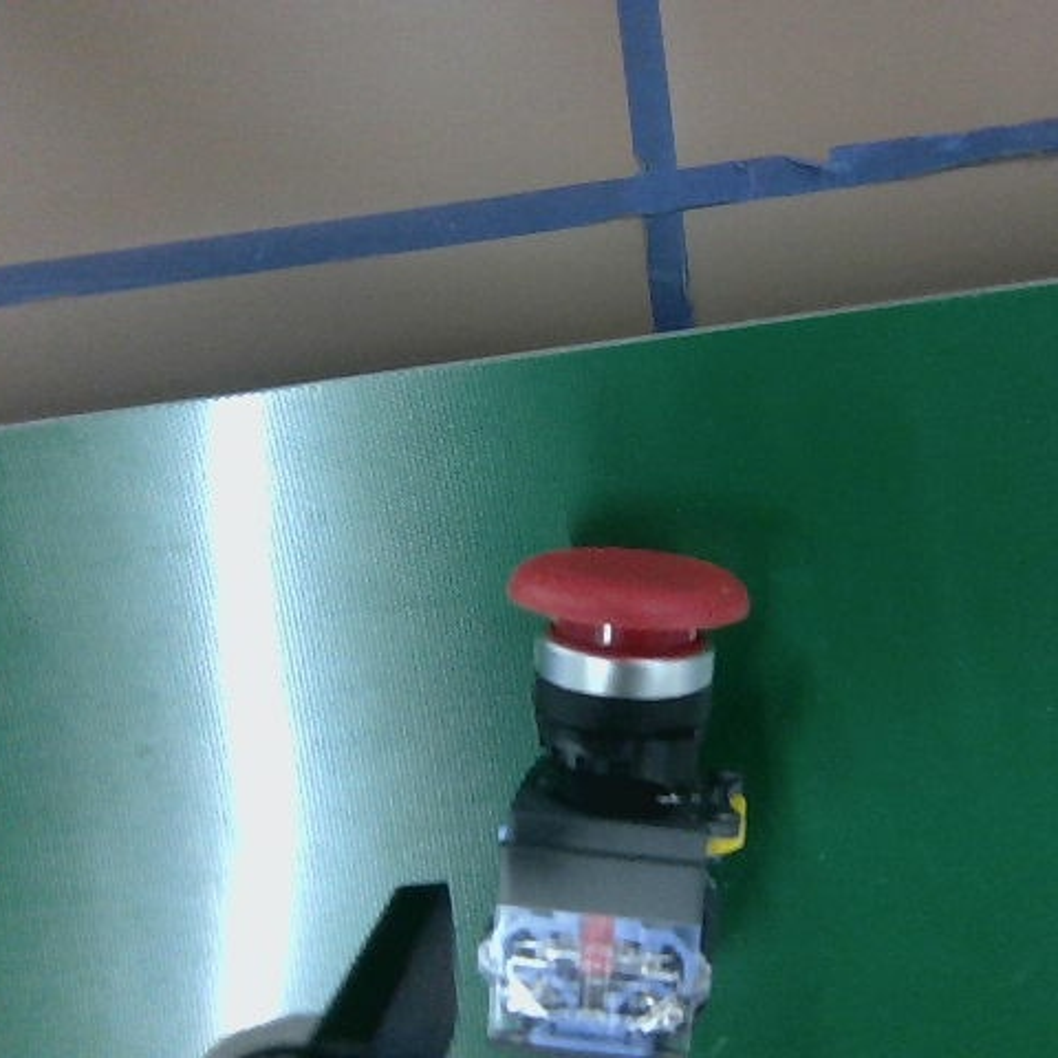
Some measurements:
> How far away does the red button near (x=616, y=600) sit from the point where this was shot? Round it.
16 centimetres
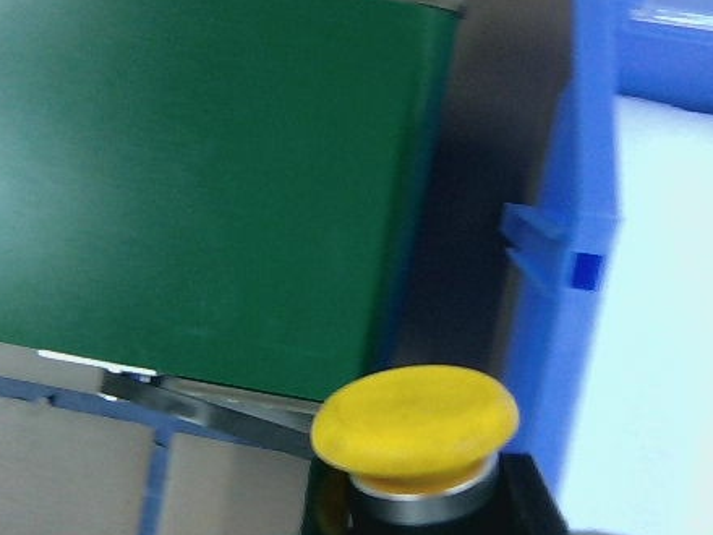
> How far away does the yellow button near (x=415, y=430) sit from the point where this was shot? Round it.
14 centimetres
